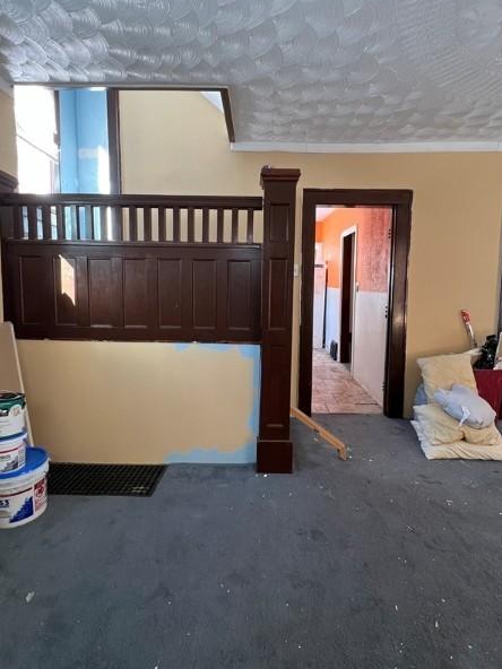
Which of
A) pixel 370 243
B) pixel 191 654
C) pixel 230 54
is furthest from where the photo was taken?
pixel 370 243

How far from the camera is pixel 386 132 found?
2604 mm

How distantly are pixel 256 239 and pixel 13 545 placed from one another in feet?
8.28

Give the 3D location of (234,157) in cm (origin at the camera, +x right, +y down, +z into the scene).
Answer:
(-14, -157, 287)

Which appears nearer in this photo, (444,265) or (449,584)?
(449,584)

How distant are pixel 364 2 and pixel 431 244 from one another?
6.68ft

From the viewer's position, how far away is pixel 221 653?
1182 millimetres

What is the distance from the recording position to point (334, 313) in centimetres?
569

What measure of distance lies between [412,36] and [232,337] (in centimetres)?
187

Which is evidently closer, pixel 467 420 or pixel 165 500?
pixel 165 500

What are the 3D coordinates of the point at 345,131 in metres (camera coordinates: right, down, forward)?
(0.75, -1.63, 2.59)

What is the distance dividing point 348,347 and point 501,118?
133 inches

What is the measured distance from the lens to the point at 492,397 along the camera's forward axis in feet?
9.49

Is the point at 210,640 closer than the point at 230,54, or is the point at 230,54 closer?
the point at 210,640

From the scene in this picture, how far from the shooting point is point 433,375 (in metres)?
2.78

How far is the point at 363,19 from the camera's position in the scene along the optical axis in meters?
1.45

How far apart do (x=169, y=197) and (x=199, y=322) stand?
852 millimetres

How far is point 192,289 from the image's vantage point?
2.23 metres

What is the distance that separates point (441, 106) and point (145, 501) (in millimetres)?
3143

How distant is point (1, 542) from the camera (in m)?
1.66

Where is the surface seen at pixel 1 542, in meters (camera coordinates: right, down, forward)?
(-1.18, 0.98, 1.66)

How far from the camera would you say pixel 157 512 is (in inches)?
73.1

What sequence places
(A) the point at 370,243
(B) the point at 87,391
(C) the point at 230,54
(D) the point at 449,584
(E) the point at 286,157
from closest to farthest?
1. (D) the point at 449,584
2. (C) the point at 230,54
3. (B) the point at 87,391
4. (E) the point at 286,157
5. (A) the point at 370,243
